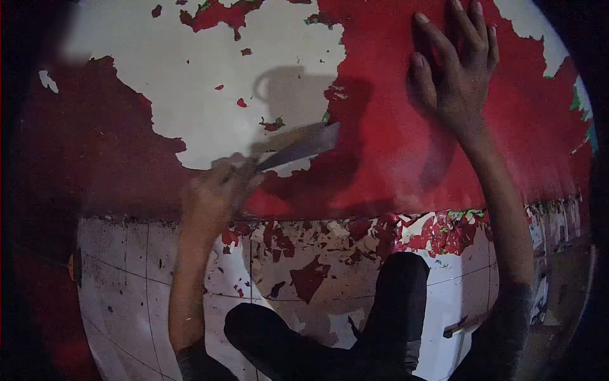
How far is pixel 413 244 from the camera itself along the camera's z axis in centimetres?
70.2

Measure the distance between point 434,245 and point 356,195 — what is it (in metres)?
0.434

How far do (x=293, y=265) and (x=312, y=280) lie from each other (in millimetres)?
91

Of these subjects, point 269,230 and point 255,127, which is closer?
point 255,127

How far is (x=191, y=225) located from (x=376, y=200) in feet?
2.278

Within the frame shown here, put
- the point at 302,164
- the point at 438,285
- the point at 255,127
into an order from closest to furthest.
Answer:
the point at 255,127, the point at 302,164, the point at 438,285

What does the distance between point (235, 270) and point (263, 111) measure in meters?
0.672

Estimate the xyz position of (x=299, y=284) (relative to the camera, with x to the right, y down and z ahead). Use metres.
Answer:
(-0.019, 0.323, 0.687)

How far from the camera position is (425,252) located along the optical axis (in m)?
0.700

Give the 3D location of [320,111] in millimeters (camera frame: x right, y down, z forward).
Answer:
(18, -101, 212)

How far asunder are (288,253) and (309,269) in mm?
100

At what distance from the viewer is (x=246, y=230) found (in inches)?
29.41

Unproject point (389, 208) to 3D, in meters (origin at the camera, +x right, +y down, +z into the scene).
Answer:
(0.349, 0.042, 0.753)

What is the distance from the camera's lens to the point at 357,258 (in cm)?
70.4

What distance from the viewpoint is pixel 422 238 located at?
2.330 feet

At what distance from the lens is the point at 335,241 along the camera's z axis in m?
0.729

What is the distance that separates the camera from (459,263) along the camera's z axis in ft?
2.199

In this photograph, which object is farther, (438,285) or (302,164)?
(438,285)

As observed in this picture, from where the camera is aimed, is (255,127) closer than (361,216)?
Yes

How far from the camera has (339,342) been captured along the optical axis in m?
0.599

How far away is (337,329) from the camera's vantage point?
24.61 inches

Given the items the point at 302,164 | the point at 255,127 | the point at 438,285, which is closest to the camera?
the point at 255,127

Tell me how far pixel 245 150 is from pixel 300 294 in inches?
23.34
